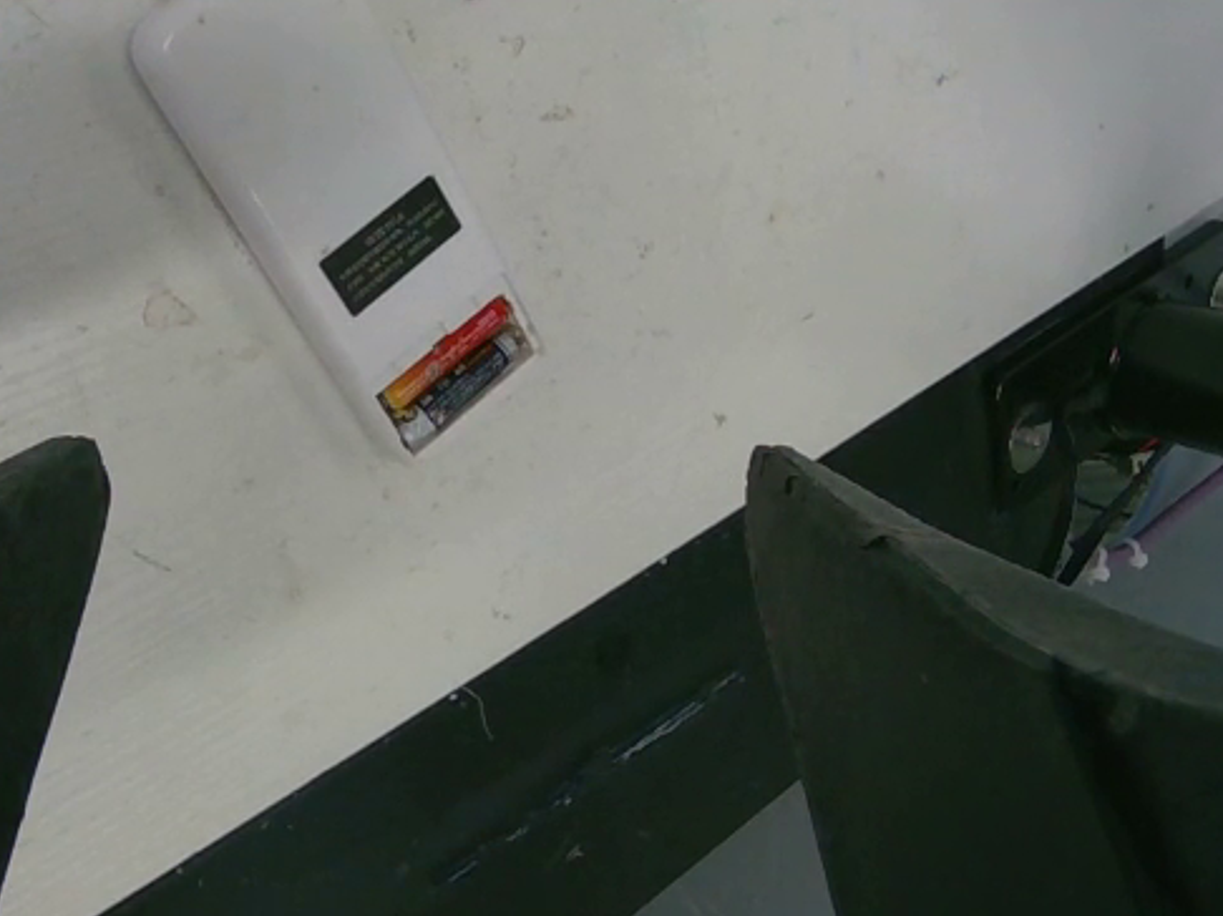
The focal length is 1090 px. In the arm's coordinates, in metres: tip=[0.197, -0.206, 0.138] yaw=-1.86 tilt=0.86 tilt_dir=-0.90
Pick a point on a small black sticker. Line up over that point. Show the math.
Small black sticker: at (408, 230)
Spot straight below the gripper: (138, 307)
Offset right in the image ~ 0.063 m
Offset up in the image ~ 0.017 m
Image right, in the arm's axes = (cos(yaw), sin(yaw)) = (cos(-1.86), sin(-1.86)) = (-0.285, -0.958)
Image up, in the arm's axes = (-sin(yaw), cos(yaw)) = (0.958, -0.285)
Move = offset right * image right + offset up * image up = 0.063 * (-0.285, -0.958) + 0.017 * (0.958, -0.285) = (-0.002, -0.065) m
Target = tip + move = (0.197, -0.206) + (-0.002, -0.065) = (0.195, -0.271) m
Distance to move = sqrt((-0.002)**2 + (-0.065)**2) = 0.065 m
Lined up before the move (within 0.02 m)? 0.065 >= 0.02, so no
